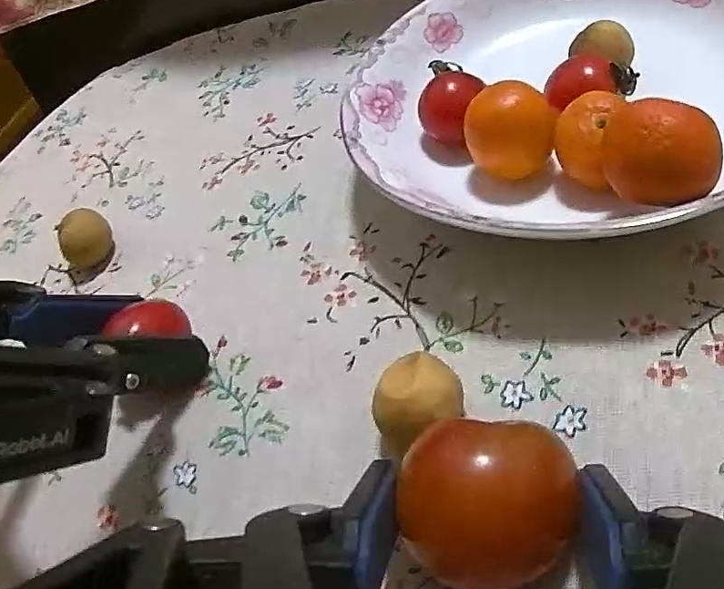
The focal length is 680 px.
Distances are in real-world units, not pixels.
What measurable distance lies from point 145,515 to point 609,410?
0.495ft

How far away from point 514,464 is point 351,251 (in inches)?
5.56

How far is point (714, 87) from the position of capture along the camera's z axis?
0.228 meters

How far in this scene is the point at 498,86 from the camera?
0.724ft

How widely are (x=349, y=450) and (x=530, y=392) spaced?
56 mm

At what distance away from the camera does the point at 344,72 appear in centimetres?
33.8

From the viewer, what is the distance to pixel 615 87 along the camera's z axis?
220mm

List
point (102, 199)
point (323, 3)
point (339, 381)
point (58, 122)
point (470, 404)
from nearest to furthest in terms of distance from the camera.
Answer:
point (470, 404), point (339, 381), point (102, 199), point (323, 3), point (58, 122)

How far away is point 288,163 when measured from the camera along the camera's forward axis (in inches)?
11.92

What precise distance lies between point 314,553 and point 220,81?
333 millimetres

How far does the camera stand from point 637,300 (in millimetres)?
195

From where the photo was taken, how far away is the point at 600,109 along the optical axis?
202mm

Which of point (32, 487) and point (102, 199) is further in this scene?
point (102, 199)

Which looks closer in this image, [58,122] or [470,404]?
[470,404]

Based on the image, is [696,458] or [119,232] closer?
[696,458]

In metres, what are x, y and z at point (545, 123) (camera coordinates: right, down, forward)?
(0.059, -0.057, 0.215)

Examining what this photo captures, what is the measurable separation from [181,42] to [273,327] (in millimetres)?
270

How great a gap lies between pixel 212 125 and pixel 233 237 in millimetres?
99

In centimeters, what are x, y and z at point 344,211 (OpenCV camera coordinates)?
(-0.7, -3.3, 26.8)

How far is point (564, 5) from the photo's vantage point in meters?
0.284

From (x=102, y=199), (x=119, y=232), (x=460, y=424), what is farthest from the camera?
(x=102, y=199)

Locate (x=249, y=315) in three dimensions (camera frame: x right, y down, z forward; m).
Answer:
(-0.042, 0.008, 0.249)

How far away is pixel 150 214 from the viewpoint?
31.5 centimetres
